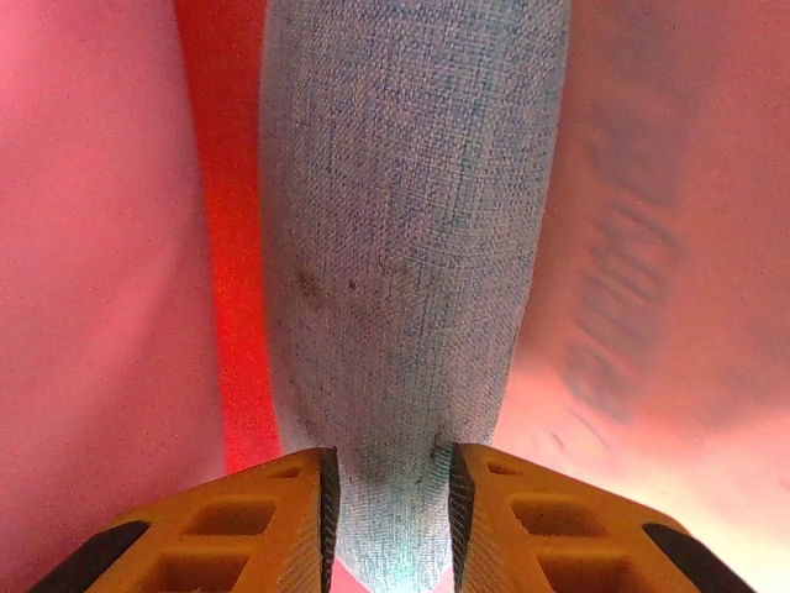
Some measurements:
Operator: What tool-frame translation puts the tip on the blue-grey pencil case near (x=407, y=247)?
Robot: 1 mm right, 46 mm up and 3 mm forward.
